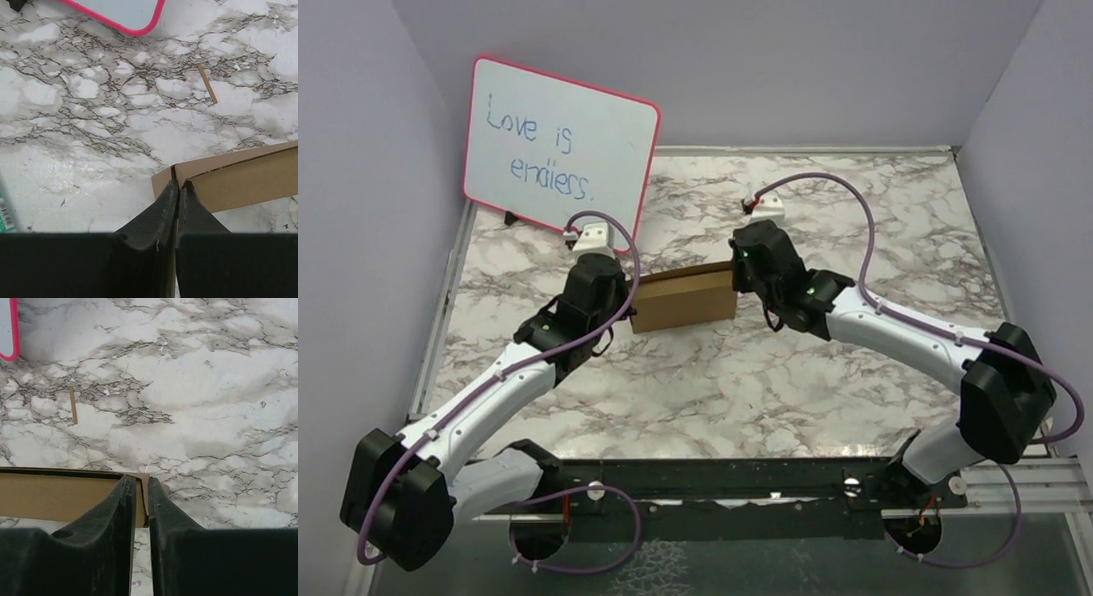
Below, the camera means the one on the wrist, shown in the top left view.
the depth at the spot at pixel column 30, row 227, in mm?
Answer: Around 269 mm.
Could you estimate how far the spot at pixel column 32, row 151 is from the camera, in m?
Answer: Maybe 0.279 m.
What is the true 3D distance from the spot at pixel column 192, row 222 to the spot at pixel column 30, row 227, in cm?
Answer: 22.6 cm
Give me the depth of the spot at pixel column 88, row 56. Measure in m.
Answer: It's about 0.297 m away.
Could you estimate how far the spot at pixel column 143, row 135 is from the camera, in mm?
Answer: It's about 289 mm away.
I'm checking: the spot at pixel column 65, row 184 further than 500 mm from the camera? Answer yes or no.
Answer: no
